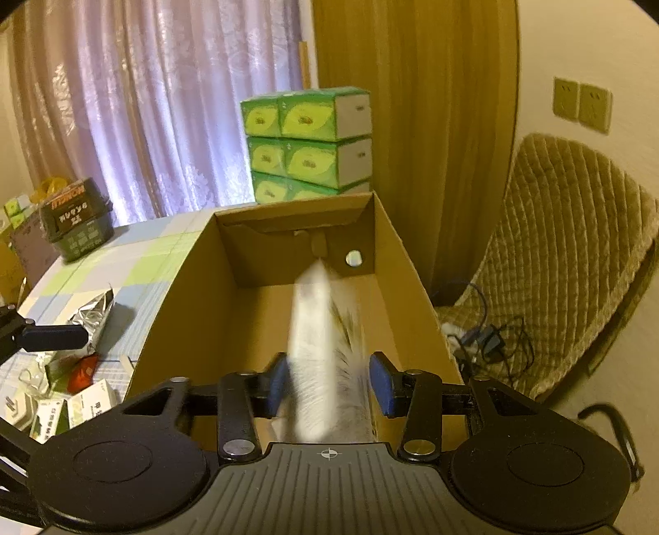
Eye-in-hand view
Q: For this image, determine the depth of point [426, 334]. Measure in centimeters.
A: 21.8 centimetres
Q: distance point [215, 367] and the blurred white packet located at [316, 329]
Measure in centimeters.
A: 23.7 centimetres
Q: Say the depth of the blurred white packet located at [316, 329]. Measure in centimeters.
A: 13.1 centimetres
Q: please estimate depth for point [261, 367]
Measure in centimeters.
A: 33.7 centimetres
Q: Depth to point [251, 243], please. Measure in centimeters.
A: 39.9 centimetres
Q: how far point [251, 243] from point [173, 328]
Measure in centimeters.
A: 18.4 centimetres
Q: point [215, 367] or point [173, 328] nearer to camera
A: Point [173, 328]
